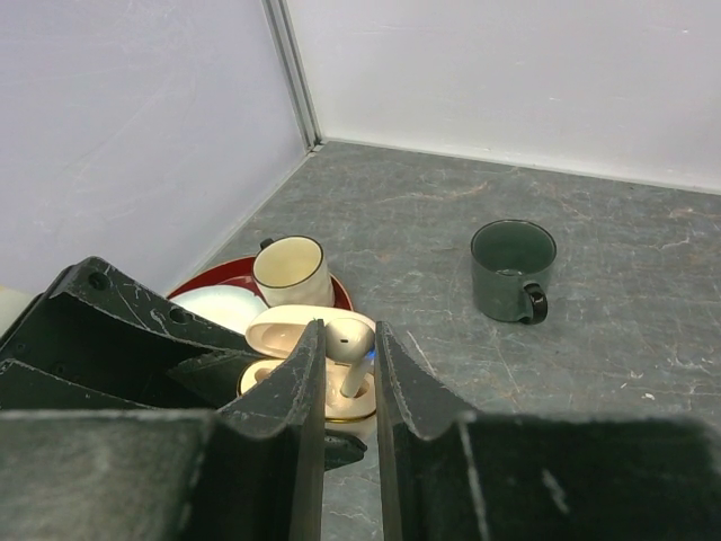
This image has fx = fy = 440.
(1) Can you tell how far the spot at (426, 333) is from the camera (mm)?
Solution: That's 528mm.
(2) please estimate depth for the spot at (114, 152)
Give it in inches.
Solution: It's roughly 23.6in from the lens.
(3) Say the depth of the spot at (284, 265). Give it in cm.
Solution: It's about 54.5cm away.
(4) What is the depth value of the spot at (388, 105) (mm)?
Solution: The camera is 807mm from the spot at (388, 105).
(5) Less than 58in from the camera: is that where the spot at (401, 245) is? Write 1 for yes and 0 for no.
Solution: 1
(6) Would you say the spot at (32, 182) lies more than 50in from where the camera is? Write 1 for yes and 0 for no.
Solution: 0
